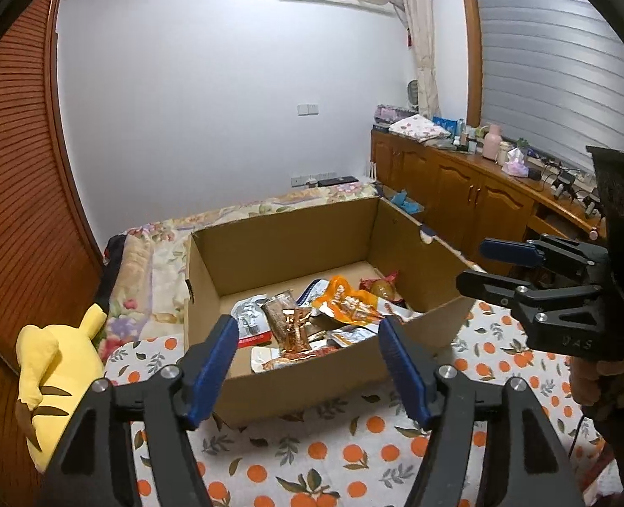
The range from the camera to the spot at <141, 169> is 5 feet.
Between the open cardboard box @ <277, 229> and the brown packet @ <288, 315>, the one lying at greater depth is the open cardboard box.
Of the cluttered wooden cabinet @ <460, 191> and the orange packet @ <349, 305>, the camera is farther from the cluttered wooden cabinet.
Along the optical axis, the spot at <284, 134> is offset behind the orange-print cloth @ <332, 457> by 5 feet.
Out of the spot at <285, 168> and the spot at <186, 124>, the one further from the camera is the spot at <285, 168>.
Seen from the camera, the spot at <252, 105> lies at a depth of 5 feet.
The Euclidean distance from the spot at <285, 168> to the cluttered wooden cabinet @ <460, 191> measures 4 feet.
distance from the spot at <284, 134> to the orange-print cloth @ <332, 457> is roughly 7 feet
